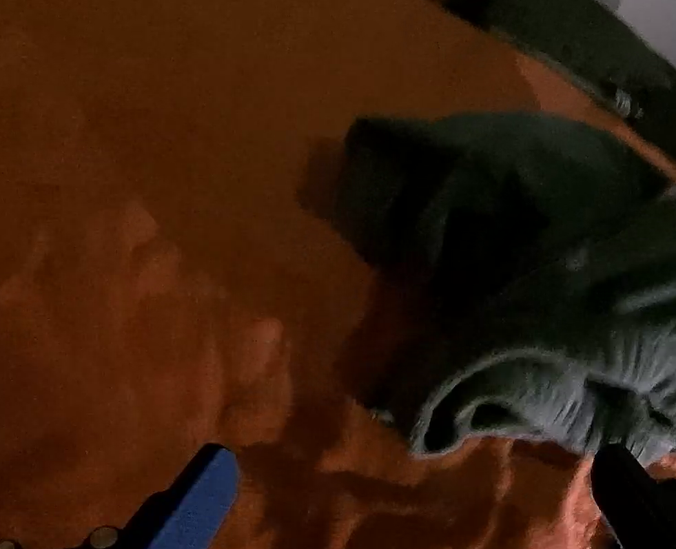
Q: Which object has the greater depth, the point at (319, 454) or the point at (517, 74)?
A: The point at (517, 74).
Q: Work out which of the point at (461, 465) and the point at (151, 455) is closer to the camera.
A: The point at (151, 455).
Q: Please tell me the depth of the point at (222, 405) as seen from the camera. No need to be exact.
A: 23cm.
